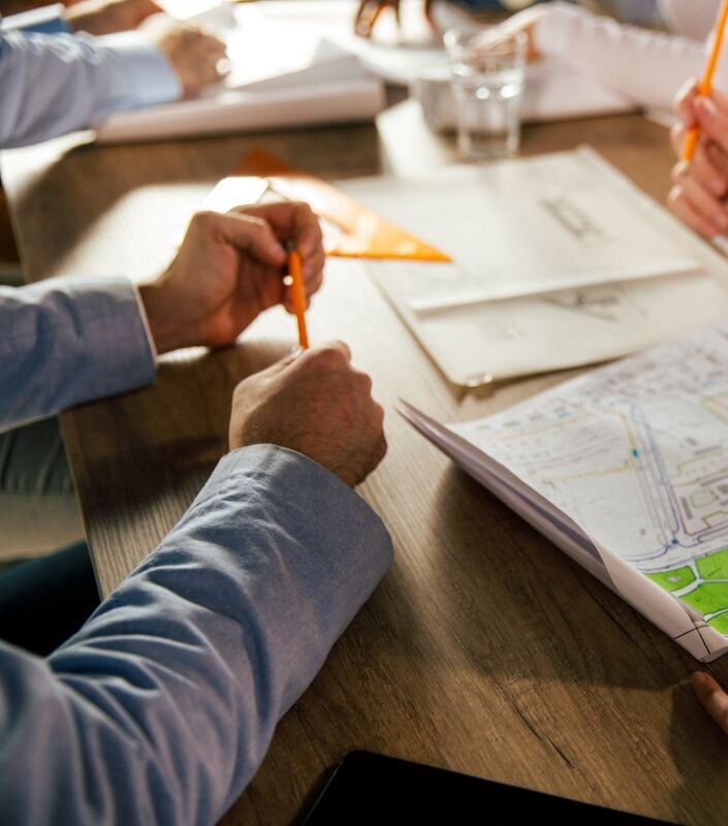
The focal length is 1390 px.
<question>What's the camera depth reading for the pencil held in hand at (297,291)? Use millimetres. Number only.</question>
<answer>1033</answer>
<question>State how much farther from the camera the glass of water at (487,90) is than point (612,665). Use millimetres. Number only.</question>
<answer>481</answer>
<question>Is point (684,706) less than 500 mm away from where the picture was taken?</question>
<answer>no</answer>
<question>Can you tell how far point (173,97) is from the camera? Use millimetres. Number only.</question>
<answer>1372</answer>
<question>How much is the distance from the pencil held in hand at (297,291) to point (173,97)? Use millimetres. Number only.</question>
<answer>427</answer>
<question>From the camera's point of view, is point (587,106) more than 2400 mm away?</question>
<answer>no</answer>
